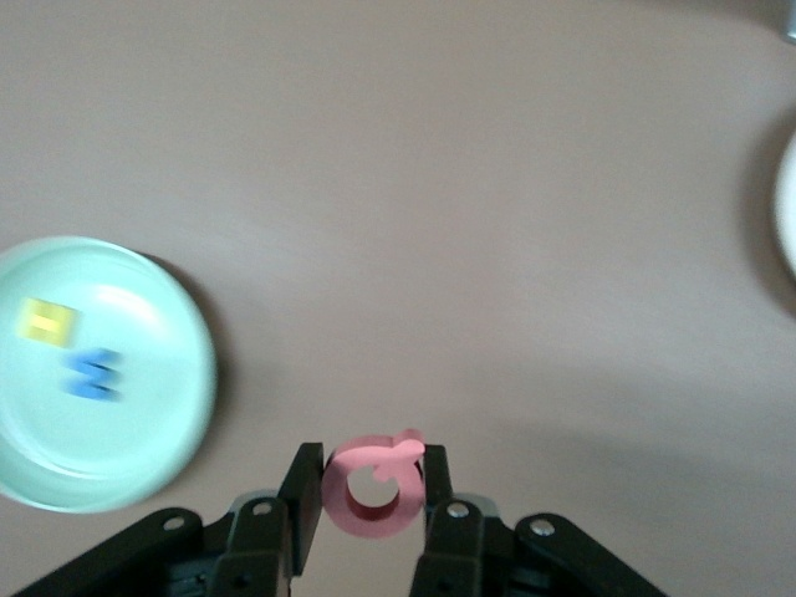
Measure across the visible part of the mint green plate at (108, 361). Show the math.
Physical span ≈ 19.4 cm
Edges: (107, 243), (107, 509)
Apparent span = 509 − 243 = 266 px
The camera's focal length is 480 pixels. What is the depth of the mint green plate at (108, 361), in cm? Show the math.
Depth = focal length × physical span ÷ apparent span = 480 × 19.4 ÷ 266 = 35.0 cm
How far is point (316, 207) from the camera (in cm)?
37.3
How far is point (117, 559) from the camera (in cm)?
9.6
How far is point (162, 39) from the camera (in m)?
0.379
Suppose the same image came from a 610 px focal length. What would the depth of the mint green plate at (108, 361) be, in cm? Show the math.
Depth = focal length × physical span ÷ apparent span = 610 × 19.4 ÷ 266 = 44.5 cm
